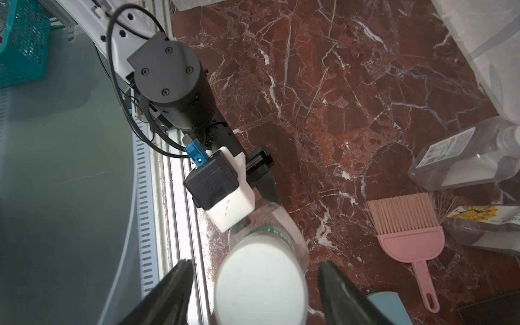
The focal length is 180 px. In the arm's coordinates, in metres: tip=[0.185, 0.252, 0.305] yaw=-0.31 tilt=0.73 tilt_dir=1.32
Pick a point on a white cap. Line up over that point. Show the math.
White cap: at (260, 285)
Going straight down, the gripper lands at: (255, 268)
Error right in the picture ~ 0.003 m
Error up in the picture ~ -0.002 m
Picture right, in the arm's axes = (cos(yaw), sin(yaw)) = (cos(-0.31), sin(-0.31)) = (0.952, -0.305)
Picture up, in the arm's axes = (-sin(yaw), cos(yaw)) = (0.305, 0.952)
Move = error right * picture right + error up * picture up = 0.003 * (0.952, -0.305) + (-0.002) * (0.305, 0.952) = (0.002, -0.003) m
Goal = tip + move = (0.185, 0.252) + (0.002, -0.003) = (0.187, 0.249) m
Distance to move = sqrt(0.002**2 + (-0.003)**2) = 0.004 m
Lined up before moving (within 0.02 m)? 0.004 < 0.02, so yes
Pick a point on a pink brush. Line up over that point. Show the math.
Pink brush: at (410, 234)
Going straight down, the gripper lands at: (255, 268)
Error right in the picture ~ 0.290 m
Error up in the picture ~ -0.004 m
Picture right, in the arm's axes = (cos(yaw), sin(yaw)) = (cos(-0.31), sin(-0.31)) = (0.952, -0.305)
Picture up, in the arm's axes = (-sin(yaw), cos(yaw)) = (0.305, 0.952)
Move = error right * picture right + error up * picture up = 0.290 * (0.952, -0.305) + (-0.004) * (0.305, 0.952) = (0.275, -0.092) m
Goal = tip + move = (0.185, 0.252) + (0.275, -0.092) = (0.460, 0.160) m
Distance to move = sqrt(0.275**2 + (-0.092)**2) = 0.290 m
Lined up before moving (within 0.02 m)? 0.290 >= 0.02, so no
